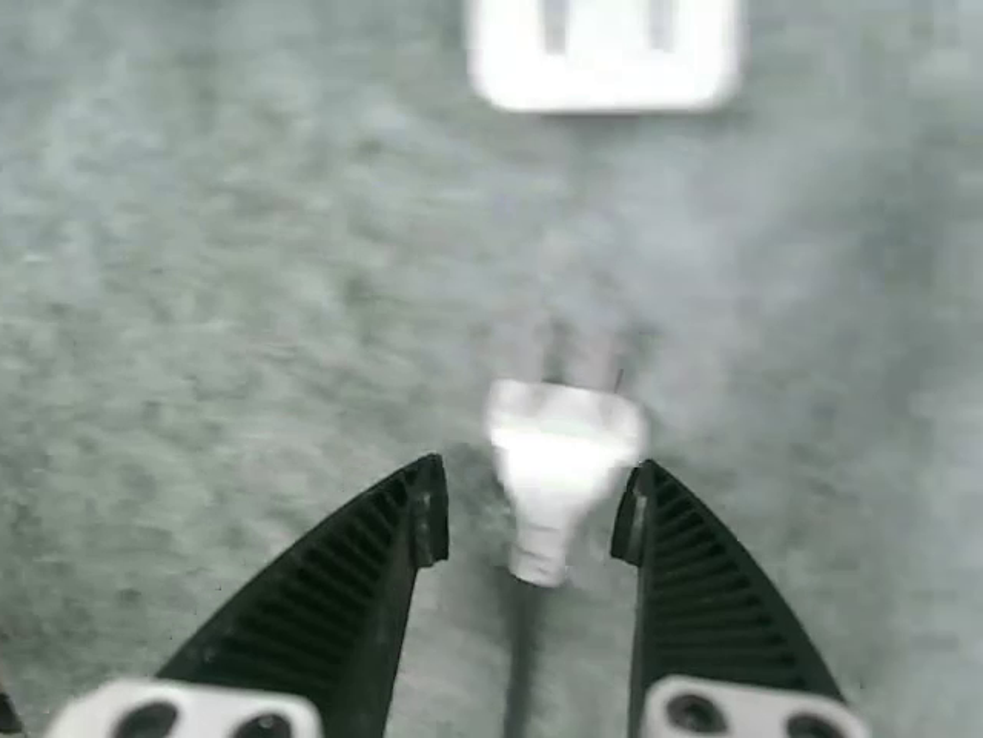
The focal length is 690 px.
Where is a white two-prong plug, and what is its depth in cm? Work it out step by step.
Position in the image: (561, 452)
Edge pixels: (547, 587), (572, 387)
Span in the image = sqrt((572 - 547)^2 + (587 - 387)^2) = 202 px
True span ≈ 3.4 cm
Depth = focal length * true span / span in the image = 690 * 3.4 / 202 = 11.6 cm
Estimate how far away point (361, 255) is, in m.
0.110
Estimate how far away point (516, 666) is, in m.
0.149
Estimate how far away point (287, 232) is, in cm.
10.9
